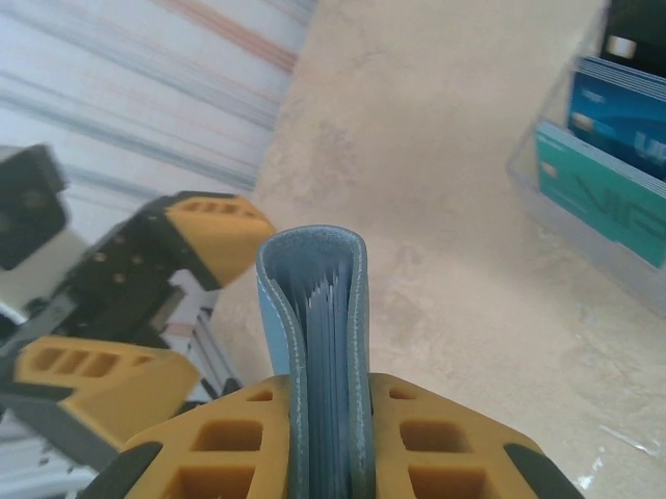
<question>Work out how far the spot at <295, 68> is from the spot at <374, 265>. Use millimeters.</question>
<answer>Estimated: 425 millimeters.</answer>
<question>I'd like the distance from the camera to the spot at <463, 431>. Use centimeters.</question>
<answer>The depth is 6.8 centimeters.</answer>
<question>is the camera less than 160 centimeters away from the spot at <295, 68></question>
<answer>Yep.</answer>
